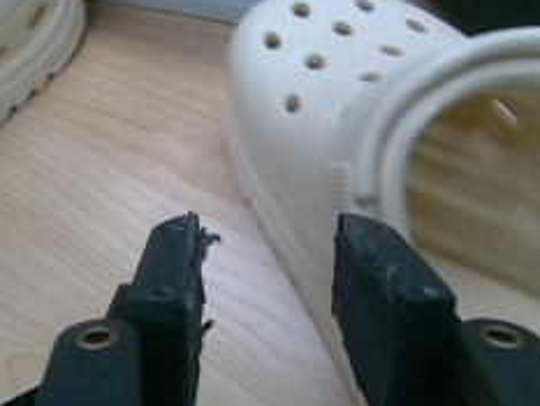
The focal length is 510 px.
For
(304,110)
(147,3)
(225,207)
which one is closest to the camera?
(304,110)

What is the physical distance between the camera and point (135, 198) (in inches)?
9.47

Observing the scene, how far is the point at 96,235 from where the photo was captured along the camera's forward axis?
0.23 meters

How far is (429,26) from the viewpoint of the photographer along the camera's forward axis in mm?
202

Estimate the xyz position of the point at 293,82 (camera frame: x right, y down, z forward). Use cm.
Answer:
(0.8, -4.2, 18.1)

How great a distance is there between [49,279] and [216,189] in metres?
0.09

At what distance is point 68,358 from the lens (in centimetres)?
6.4

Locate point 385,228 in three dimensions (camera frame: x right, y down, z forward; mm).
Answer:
(22, 5, 97)

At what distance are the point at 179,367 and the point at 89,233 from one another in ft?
0.57

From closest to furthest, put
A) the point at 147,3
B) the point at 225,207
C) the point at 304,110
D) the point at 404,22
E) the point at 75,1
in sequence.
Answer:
1. the point at 304,110
2. the point at 404,22
3. the point at 225,207
4. the point at 75,1
5. the point at 147,3

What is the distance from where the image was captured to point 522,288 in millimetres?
191

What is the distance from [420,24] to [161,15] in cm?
18.6

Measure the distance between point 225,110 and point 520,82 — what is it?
162 mm

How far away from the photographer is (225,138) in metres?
0.26

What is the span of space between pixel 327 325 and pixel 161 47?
205 mm

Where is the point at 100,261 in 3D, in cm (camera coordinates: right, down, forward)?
(-7.7, 2.6, 22.2)

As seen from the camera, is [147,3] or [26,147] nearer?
[26,147]

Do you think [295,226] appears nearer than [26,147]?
Yes

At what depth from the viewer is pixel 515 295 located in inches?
7.48

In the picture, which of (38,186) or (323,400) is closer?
(323,400)

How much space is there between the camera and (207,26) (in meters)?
0.31

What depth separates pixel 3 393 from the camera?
0.19 metres

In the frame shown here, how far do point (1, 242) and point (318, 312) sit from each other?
0.16 m
